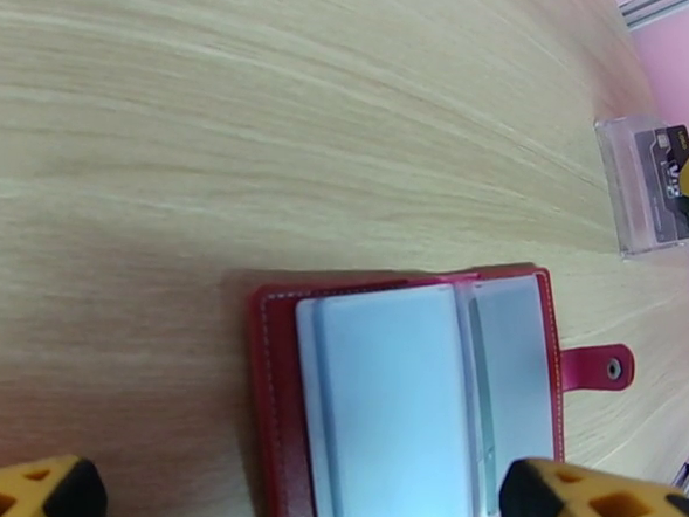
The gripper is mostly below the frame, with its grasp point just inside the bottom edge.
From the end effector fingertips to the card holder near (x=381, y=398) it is 5.1 cm.
